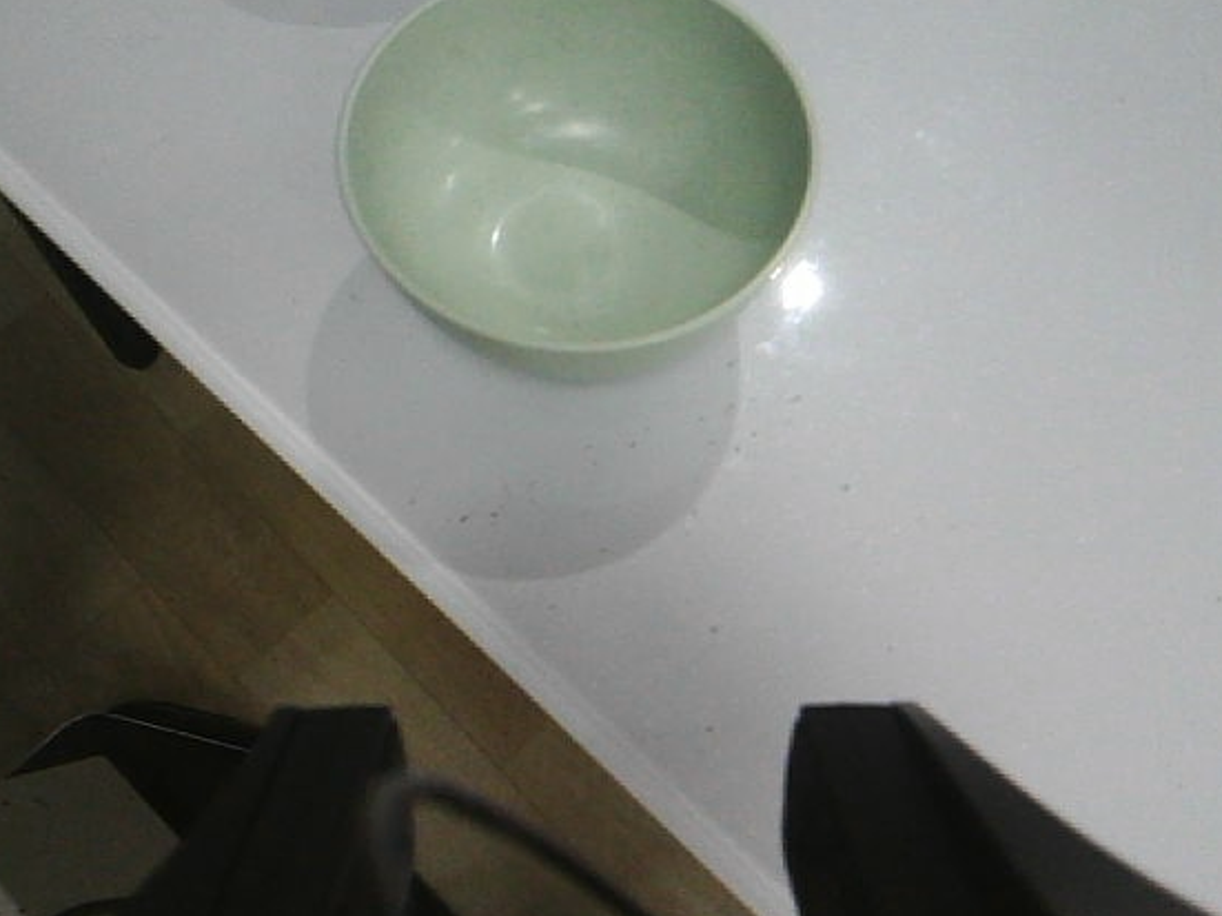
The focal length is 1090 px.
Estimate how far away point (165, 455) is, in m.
1.19
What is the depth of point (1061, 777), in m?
0.30
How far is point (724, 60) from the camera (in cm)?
32.7
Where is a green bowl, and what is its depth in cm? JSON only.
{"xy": [575, 163], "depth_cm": 35.3}
